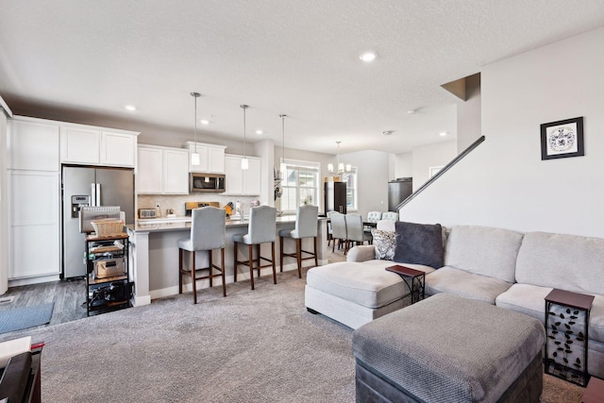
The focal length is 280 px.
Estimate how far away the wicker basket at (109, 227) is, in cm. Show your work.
Opposite edges: (92, 227), (124, 225)
Actual span ≈ 35.4 cm
Span in the image = √((124 - 92)² + (227 - 225)²) = 32 px
Distance from the camera = focal length · actual span / span in the image = 280 · 35.4 / 32 = 309.8 cm
